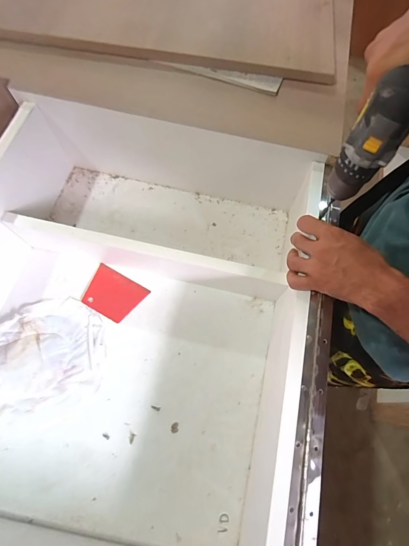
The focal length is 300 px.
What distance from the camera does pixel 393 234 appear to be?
0.378 m

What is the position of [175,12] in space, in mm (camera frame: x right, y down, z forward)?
(-52, -489, 559)

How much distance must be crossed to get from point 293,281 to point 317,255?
0.053 m

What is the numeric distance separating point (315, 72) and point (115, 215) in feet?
1.527

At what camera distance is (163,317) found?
0.569m

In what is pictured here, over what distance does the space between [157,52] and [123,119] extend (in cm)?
13.6

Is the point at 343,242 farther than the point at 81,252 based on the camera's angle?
No

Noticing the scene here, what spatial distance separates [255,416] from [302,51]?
25.51 inches

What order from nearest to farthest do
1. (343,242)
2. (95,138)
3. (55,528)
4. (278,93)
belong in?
(343,242), (55,528), (278,93), (95,138)

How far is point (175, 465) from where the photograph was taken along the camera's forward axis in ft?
1.588

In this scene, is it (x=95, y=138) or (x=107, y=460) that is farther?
(x=95, y=138)

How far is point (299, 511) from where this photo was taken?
1.085 feet

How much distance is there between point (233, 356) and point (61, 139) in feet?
1.775

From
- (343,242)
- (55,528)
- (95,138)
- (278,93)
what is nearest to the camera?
(343,242)

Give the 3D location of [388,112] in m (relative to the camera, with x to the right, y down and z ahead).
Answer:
(0.167, -0.145, 0.256)

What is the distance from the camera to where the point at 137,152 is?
0.588 metres

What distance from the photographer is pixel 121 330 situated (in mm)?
559

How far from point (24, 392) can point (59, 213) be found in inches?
13.29

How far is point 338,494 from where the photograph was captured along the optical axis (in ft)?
3.096

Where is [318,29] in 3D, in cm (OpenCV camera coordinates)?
(21.8, -46.4, 54.5)

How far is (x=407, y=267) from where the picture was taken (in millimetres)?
357

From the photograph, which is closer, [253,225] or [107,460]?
[107,460]

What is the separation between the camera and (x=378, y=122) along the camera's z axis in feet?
0.885
